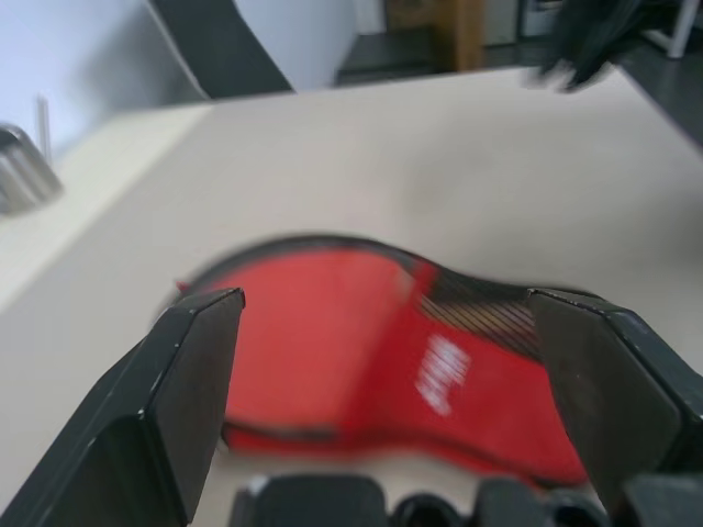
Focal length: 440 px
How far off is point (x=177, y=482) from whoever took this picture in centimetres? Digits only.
6.6
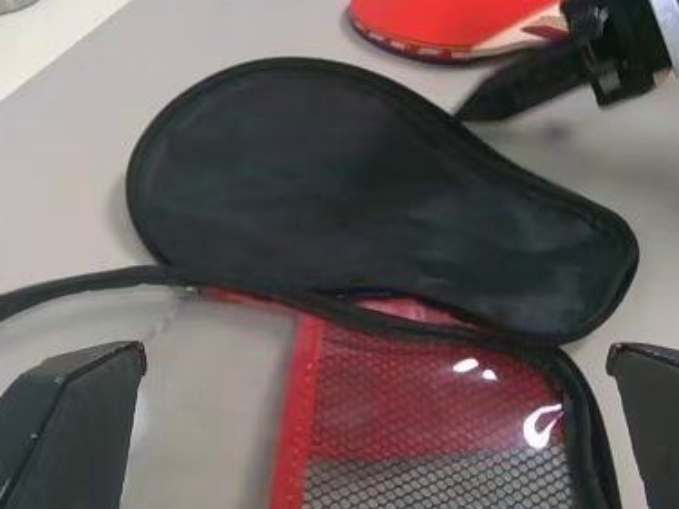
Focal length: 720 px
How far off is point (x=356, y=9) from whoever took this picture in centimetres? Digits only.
55.1
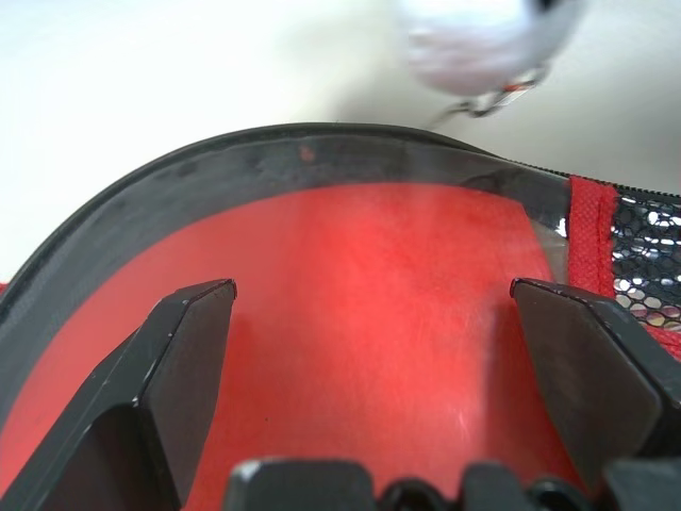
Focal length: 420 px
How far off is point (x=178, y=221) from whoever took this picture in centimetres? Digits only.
13.0
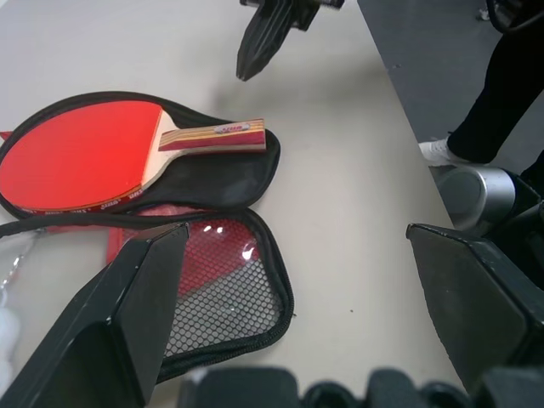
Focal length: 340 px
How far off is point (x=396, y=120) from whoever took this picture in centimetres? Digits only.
32.8
